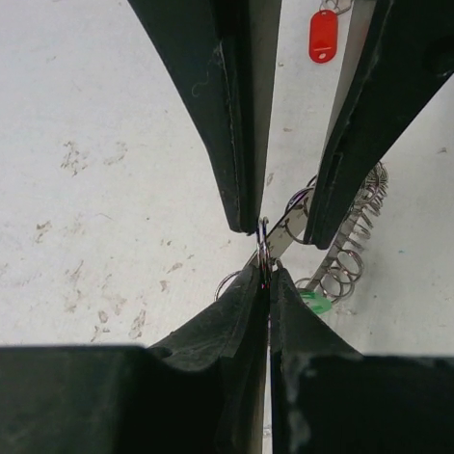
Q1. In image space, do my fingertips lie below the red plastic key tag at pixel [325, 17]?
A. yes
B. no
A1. A. yes

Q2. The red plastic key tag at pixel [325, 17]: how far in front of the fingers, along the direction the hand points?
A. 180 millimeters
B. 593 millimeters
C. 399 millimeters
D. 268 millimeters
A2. D. 268 millimeters

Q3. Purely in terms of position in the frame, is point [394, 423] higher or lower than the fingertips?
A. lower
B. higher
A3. A. lower

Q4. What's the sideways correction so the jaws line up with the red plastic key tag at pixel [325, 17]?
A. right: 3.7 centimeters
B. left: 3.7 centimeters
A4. A. right: 3.7 centimeters

